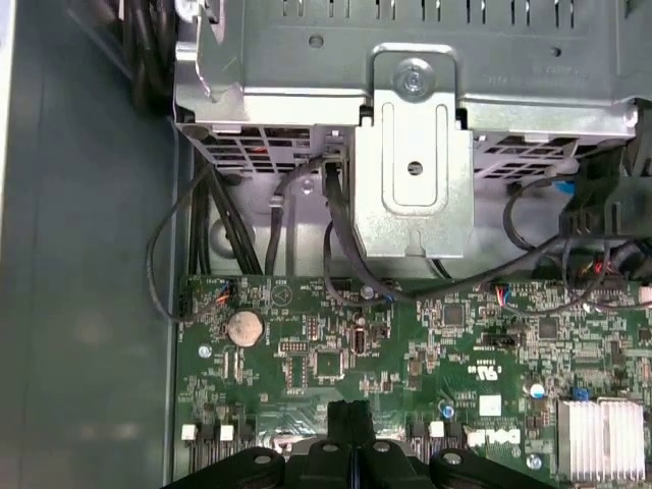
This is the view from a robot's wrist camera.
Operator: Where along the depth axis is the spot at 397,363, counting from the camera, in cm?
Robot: 24.0 cm
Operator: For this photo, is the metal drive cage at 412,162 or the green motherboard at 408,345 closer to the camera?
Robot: the metal drive cage
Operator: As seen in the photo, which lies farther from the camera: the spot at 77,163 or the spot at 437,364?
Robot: the spot at 437,364
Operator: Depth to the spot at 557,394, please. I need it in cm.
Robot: 24.2 cm
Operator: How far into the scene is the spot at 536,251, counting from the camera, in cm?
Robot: 22.8 cm
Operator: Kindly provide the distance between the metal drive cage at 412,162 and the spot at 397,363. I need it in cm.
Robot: 12.9 cm
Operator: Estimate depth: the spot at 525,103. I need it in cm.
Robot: 16.6 cm
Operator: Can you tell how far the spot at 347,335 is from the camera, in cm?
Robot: 24.0 cm
